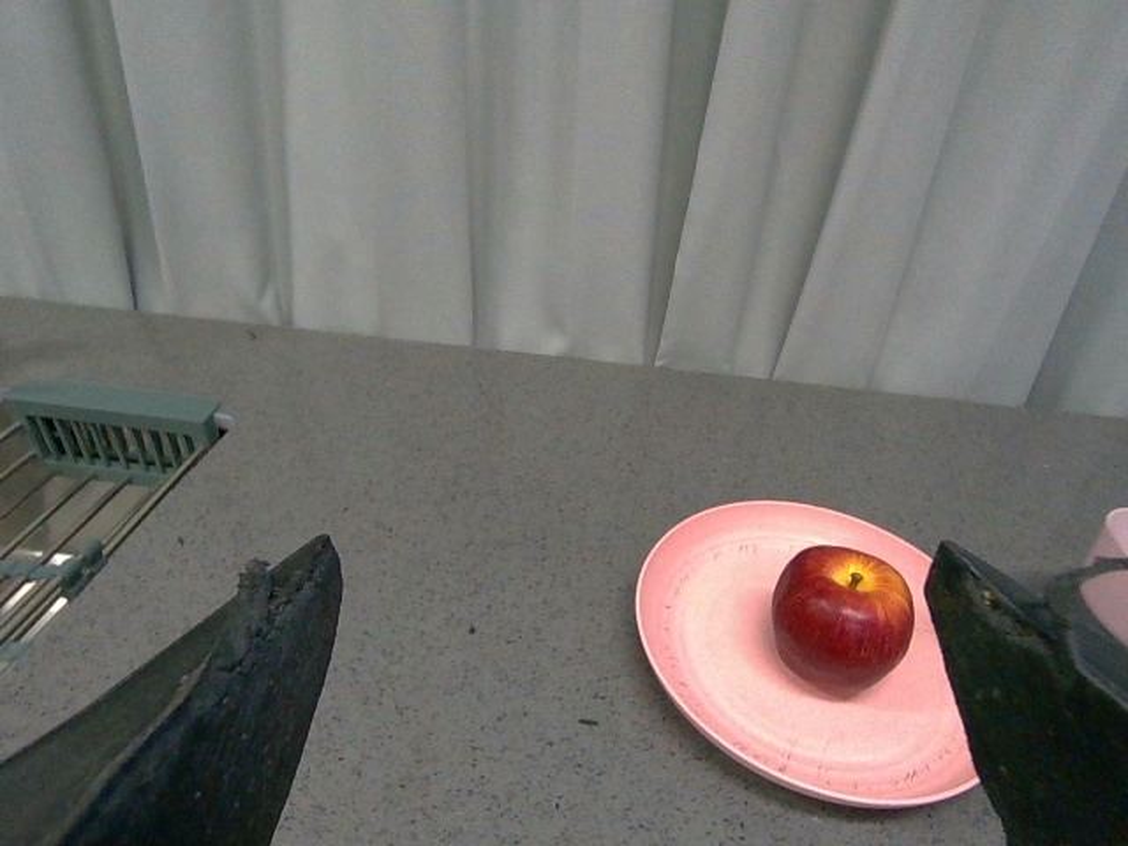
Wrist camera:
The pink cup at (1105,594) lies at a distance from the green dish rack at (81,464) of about 837 mm.
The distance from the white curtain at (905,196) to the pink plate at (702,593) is 417 mm.
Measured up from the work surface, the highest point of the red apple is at 77 mm.
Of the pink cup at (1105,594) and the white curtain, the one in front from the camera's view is the pink cup.
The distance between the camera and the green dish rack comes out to 641 mm.
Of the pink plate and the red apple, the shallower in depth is the red apple.
